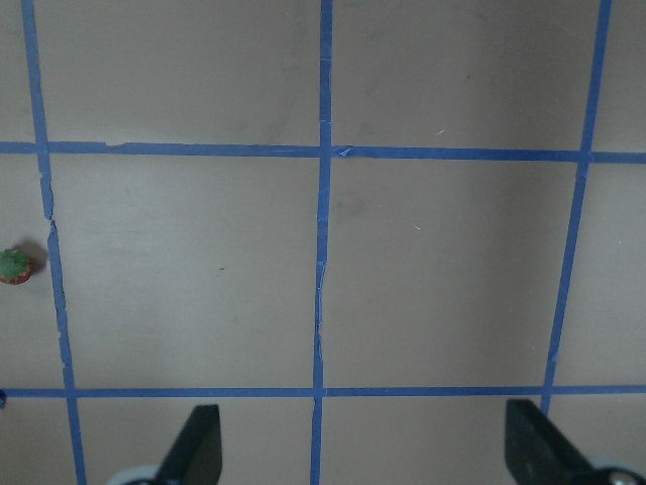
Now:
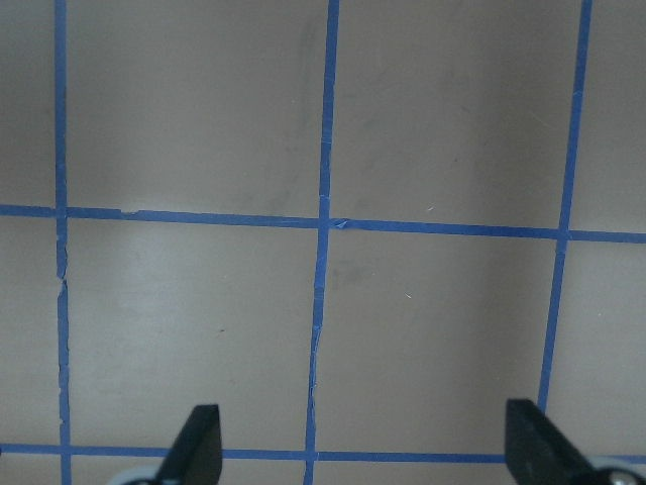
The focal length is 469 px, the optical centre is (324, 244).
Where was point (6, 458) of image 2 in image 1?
[11, 402]
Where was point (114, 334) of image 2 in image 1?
[110, 276]
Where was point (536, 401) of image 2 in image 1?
[550, 333]
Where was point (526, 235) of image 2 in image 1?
[544, 159]
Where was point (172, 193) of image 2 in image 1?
[159, 122]
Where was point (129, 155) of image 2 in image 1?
[110, 81]
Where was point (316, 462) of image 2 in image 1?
[324, 398]
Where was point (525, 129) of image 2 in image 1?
[546, 39]
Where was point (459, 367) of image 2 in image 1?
[471, 300]
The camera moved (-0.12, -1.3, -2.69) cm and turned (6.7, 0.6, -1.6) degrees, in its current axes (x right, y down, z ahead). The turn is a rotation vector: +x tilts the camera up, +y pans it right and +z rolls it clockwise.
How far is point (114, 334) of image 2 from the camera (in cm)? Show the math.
Same point in image 1: (110, 276)
Lens distortion: small
With the camera's turn undone = (110, 276) rotated by (-6.7, -0.6, 1.6) degrees = (99, 326)
Parallax in x = 99 - 114 = -15 px
Pixels from centre = 99 - 324 = -225 px
Depth = (focal length * move right - pixels from centre * move ahead) / parallax = (469 * (-0.12) - (-225) * (-2.69)) / (-15) = (-56.28 - 605.25) / (-15) = -661.53 / (-15) = 44.1 cm
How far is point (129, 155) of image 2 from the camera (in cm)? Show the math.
Same point in image 1: (110, 81)
Lens distortion: small
With the camera's turn undone = (110, 81) rotated by (-6.7, -0.6, 1.6) degrees = (115, 134)
Parallax in y = 134 - 155 = -21 px
Pixels from centre = 134 - 244 = -110 px
Depth = (focal length * move down - pixels from centre * move ahead) / parallax = (469 * (-1.3) - (-110) * (-2.69)) / (-21) = (-609.7 - 295.9) / (-21) = -905.6 / (-21) = 43.1 cm
